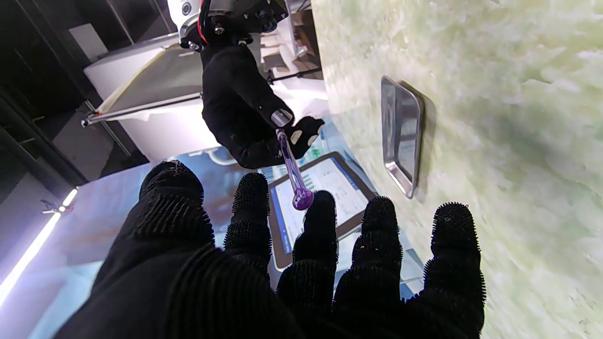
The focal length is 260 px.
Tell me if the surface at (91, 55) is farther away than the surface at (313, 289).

Yes.

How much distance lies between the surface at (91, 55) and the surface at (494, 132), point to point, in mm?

4665

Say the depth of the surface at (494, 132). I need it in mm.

264

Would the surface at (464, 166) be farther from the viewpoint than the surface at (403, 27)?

No.

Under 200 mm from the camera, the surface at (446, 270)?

Yes.

